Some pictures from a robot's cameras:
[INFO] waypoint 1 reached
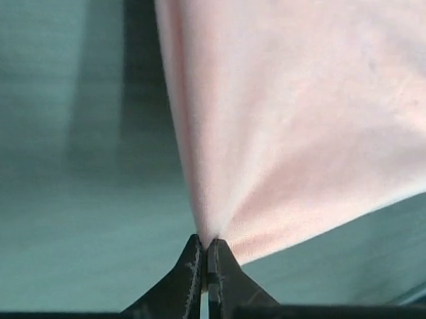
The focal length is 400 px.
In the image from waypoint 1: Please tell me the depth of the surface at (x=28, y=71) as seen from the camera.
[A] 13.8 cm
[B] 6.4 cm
A
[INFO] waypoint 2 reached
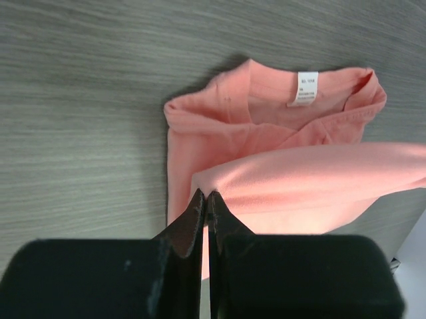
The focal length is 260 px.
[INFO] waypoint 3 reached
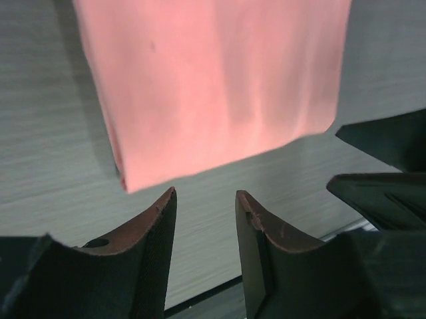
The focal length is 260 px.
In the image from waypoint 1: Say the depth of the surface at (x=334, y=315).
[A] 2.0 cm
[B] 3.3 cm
B
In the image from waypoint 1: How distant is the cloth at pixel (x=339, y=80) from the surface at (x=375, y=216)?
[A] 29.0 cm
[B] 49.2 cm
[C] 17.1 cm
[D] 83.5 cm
C
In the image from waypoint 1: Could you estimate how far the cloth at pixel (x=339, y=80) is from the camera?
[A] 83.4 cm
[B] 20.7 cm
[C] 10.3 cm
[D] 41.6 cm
B
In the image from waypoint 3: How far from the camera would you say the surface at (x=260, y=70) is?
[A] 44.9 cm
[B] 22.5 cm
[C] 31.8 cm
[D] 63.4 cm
B
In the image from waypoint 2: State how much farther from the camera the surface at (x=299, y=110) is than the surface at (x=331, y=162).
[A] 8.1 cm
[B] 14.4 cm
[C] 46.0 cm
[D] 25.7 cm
A
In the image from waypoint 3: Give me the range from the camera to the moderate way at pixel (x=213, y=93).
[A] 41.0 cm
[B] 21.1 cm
B
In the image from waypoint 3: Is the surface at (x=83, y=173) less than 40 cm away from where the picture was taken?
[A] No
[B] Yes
B
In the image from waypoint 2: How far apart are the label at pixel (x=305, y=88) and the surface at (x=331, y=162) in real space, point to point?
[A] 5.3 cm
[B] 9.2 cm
B
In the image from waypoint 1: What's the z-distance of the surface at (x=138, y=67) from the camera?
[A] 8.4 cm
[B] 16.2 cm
B
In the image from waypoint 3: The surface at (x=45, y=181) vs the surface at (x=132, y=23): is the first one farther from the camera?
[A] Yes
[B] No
A
